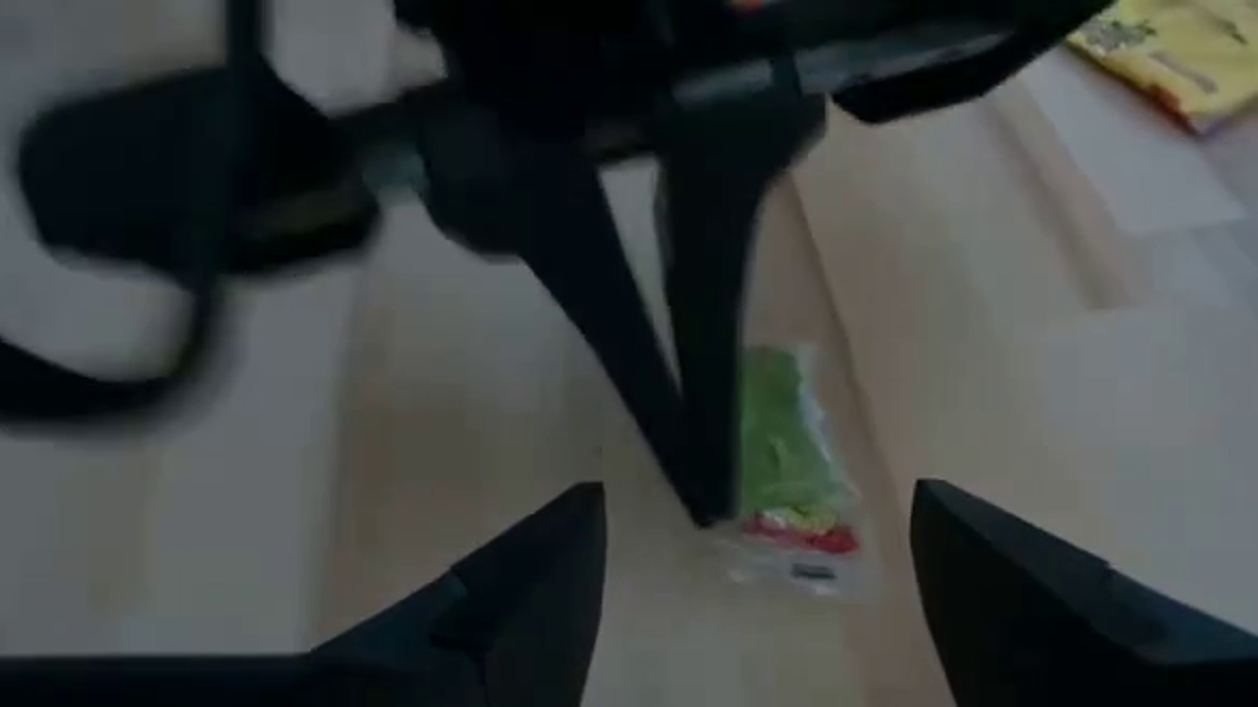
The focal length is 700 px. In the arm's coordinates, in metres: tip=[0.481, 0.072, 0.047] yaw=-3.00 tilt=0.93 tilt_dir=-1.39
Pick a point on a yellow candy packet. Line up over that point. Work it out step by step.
Yellow candy packet: at (1207, 54)
Where the gripper would land: (739, 606)
Error right in the picture ≈ 0.173 m
Error up in the picture ≈ 0.188 m
Picture right, in the arm's axes = (cos(yaw), sin(yaw)) = (cos(-3.00), sin(-3.00)) = (-0.990, -0.141)
Picture up, in the arm's axes = (-sin(yaw), cos(yaw)) = (0.141, -0.990)
Move = error right × picture right + error up × picture up = 0.173 × (-0.990, -0.141) + 0.188 × (0.141, -0.990) = (-0.145, -0.211) m
Target = tip + move = (0.481, 0.072) + (-0.145, -0.211) = (0.336, -0.139) m
Length of the move = √((-0.145)² + (-0.211)²) = 0.256 m
Lined up before the move (within 0.02 m)? 0.256 ≥ 0.02, so no
